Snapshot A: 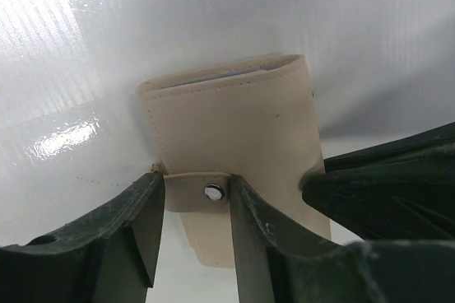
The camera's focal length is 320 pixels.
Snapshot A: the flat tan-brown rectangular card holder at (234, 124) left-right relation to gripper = right
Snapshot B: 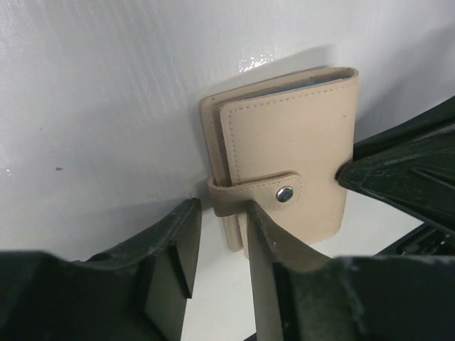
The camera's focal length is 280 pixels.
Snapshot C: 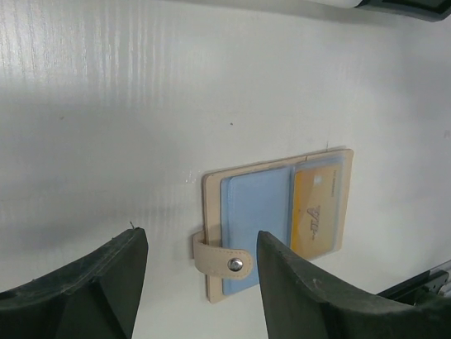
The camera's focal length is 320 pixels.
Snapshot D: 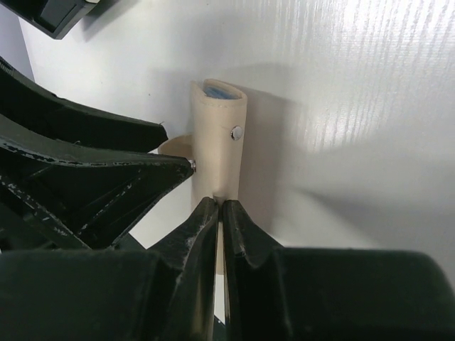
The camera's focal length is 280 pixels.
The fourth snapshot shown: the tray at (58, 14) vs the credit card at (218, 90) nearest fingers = the credit card
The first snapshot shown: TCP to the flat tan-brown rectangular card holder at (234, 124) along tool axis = 9 mm
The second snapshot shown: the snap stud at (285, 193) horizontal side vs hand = right
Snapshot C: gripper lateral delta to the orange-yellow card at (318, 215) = 101 mm right
